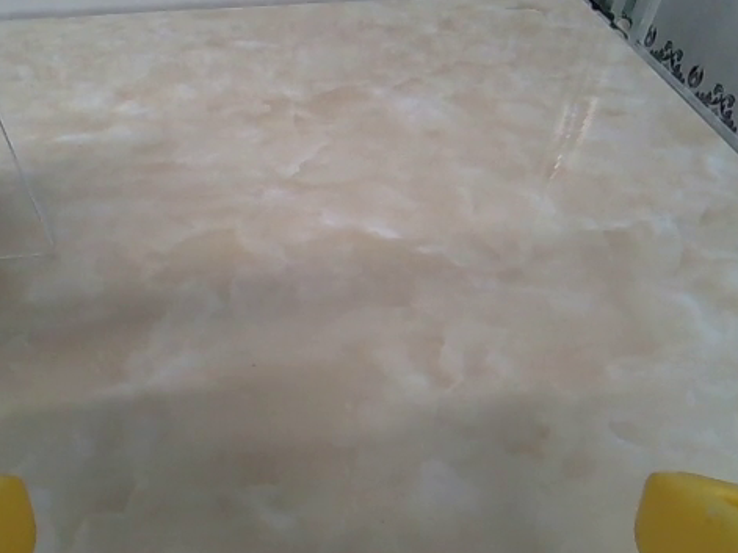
The surface at (112, 118) has a depth from the camera of 29.4 centimetres.
Going straight from the surface at (202, 270) to the surface at (105, 339) covers 4.4 centimetres.
Of the surface at (264, 74) and the surface at (282, 7), the camera is closer to the surface at (264, 74).
Measured from the camera, the surface at (202, 270) is 23.0 centimetres away.
The depth of the surface at (105, 339) is 20.6 centimetres.
